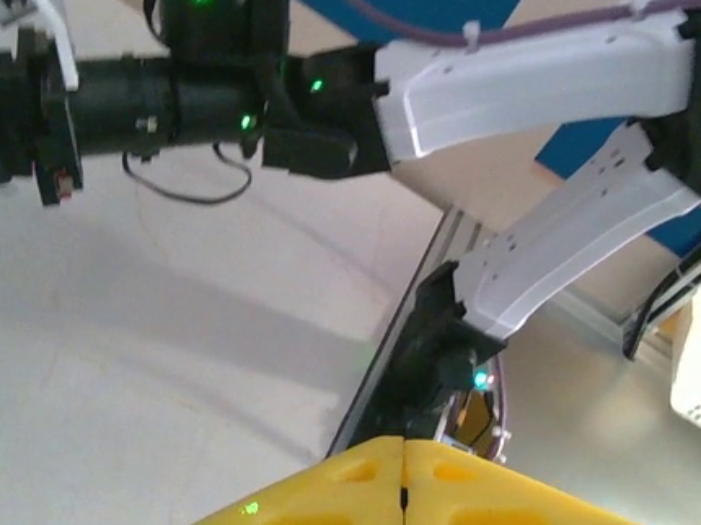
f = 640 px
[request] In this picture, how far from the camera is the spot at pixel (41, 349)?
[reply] ~0.517 meters
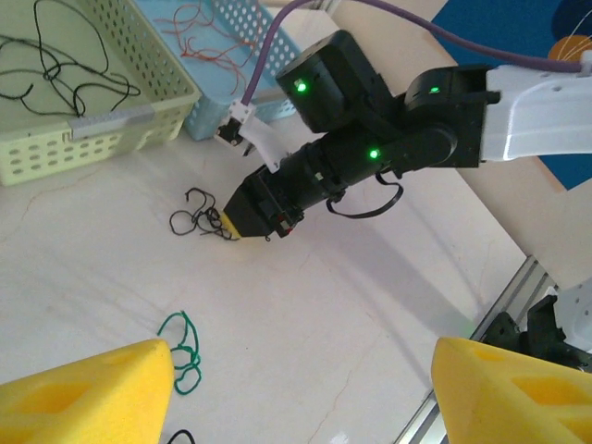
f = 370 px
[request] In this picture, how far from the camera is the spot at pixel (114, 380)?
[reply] ~0.070 meters
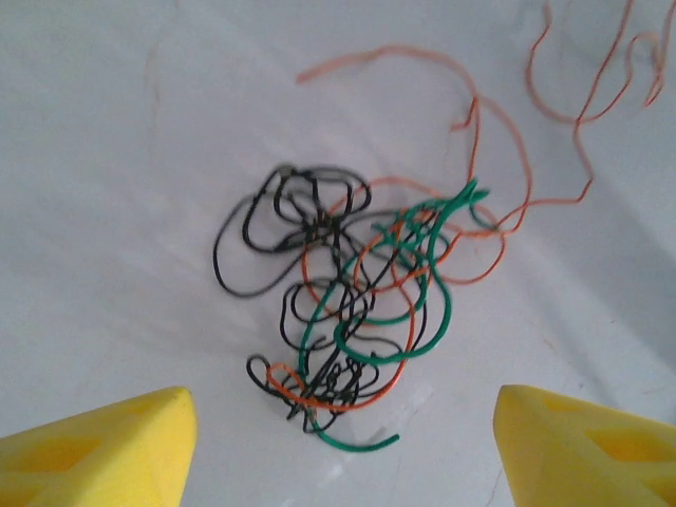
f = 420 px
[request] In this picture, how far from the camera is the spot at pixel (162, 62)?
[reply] ~0.198 meters
